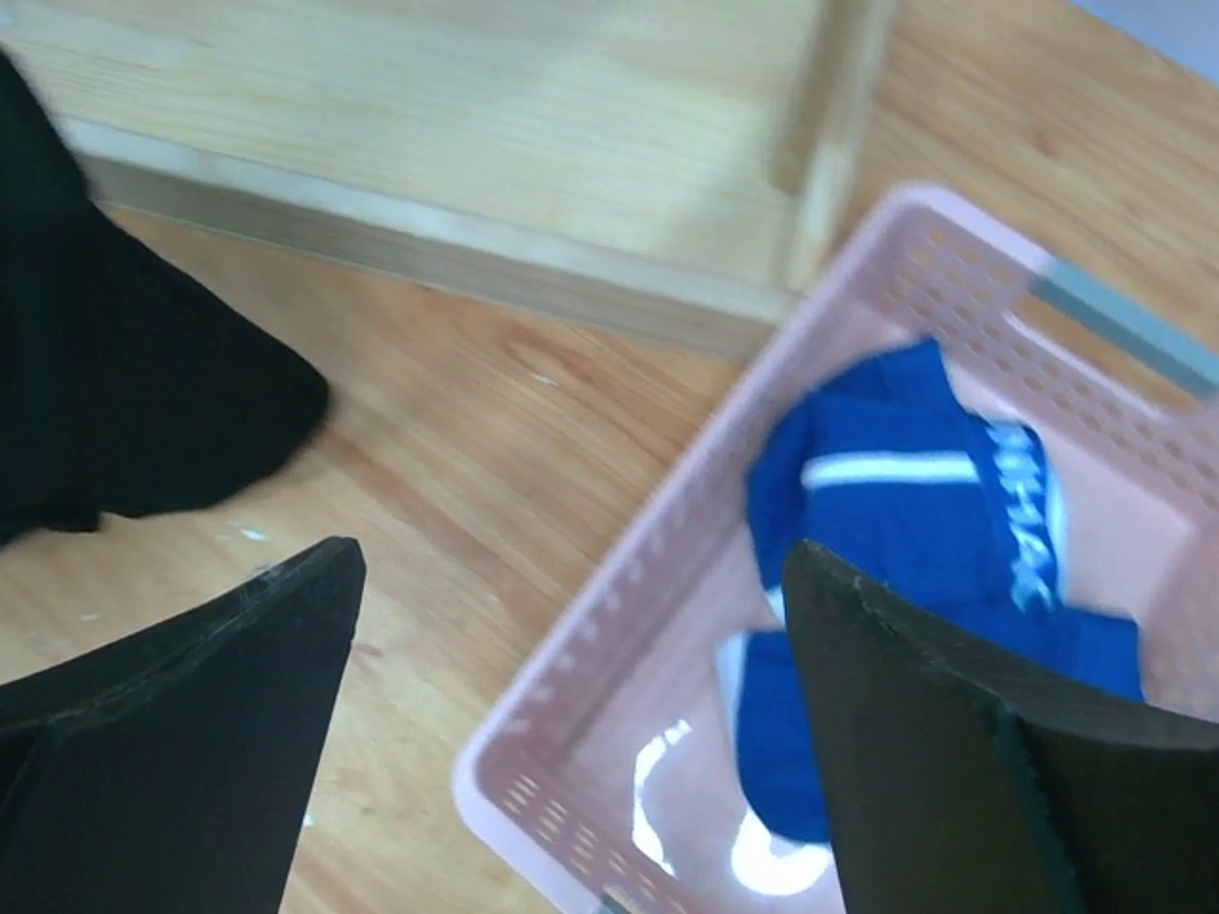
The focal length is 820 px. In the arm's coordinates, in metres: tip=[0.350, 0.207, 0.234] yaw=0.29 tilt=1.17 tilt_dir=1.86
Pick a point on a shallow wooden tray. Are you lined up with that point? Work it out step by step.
Shallow wooden tray: pixel (562, 157)
Spot straight below the gripper: (588, 633)
Error right in the image ≈ -0.017 m
Error up in the image ≈ 0.243 m
Image right, in the arm's axes = (cos(yaw), sin(yaw)) = (cos(0.29), sin(0.29)) = (0.958, 0.286)
Image up, in the arm's axes = (-sin(yaw), cos(yaw)) = (-0.286, 0.958)
Move = error right · image right + error up · image up = -0.017 · (0.958, 0.286) + 0.243 · (-0.286, 0.958) = (-0.086, 0.228) m
Goal = tip + move = (0.350, 0.207) + (-0.086, 0.228) = (0.264, 0.435) m
Length of the move = √((-0.086)² + 0.228²) = 0.244 m
Lined up (within 0.02 m)? 0.244 ≥ 0.02, so no
